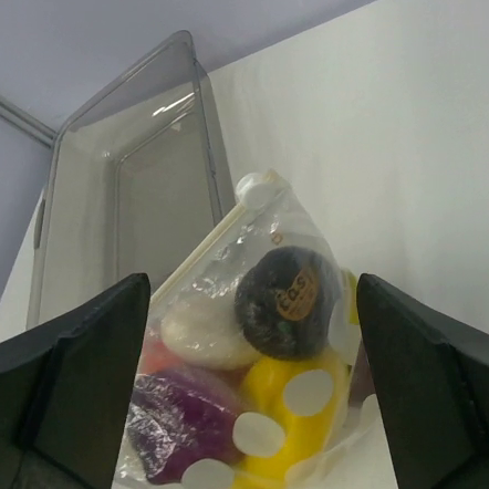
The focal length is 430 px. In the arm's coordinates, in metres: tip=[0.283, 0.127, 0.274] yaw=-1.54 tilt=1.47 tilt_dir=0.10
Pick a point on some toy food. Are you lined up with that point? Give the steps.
Toy food: pixel (280, 301)
Where the gripper would land if lowered vertically: (440, 405)
Error right in the picture ≈ -0.028 m
Error up in the picture ≈ 0.025 m
Picture right, in the arm's axes = (cos(yaw), sin(yaw)) = (cos(-1.54), sin(-1.54)) = (0.031, -1.000)
Picture up, in the arm's axes = (-sin(yaw), cos(yaw)) = (1.000, 0.031)
Move = error right × picture right + error up × picture up = -0.028 × (0.031, -1.000) + 0.025 × (1.000, 0.031) = (0.024, 0.029) m
New position = tip + move = (0.283, 0.127) + (0.024, 0.029) = (0.307, 0.156) m
Distance to move = √(0.024² + 0.029²) = 0.038 m
Lined up (within 0.02 m)? 0.038 ≥ 0.02, so no
